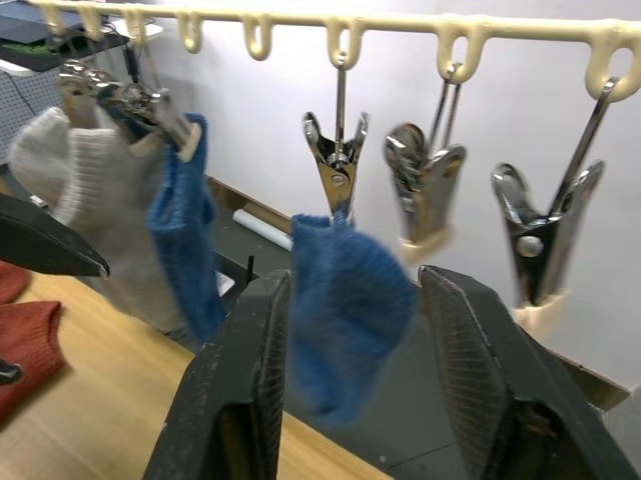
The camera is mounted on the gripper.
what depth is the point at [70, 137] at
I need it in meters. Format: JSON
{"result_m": 0.209}
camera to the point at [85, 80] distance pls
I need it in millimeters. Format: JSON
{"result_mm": 208}
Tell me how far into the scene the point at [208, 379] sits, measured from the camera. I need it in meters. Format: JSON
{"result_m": 0.063}
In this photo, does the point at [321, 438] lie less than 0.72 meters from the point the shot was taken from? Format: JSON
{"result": true}
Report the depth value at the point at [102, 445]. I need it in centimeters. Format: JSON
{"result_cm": 26.8}
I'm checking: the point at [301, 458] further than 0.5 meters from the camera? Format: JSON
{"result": false}
